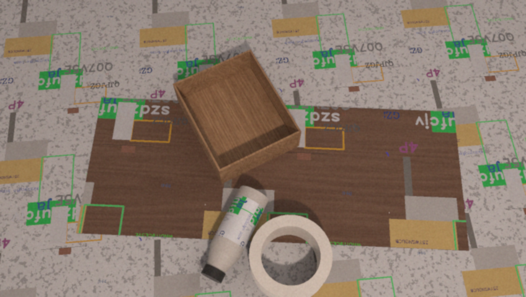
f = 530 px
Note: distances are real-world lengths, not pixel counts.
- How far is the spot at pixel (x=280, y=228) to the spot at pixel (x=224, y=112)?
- 21.2cm
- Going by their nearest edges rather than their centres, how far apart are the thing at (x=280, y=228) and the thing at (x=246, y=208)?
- 0.7cm
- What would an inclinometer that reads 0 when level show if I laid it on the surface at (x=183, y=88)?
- 90°
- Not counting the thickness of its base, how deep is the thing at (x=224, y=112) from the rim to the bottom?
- 4.8cm
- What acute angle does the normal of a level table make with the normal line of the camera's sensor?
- 23°
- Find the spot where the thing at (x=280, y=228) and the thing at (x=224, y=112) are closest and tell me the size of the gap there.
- 9.1cm
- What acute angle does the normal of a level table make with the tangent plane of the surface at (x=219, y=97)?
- 90°
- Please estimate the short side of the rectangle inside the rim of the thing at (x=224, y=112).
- 12.2cm
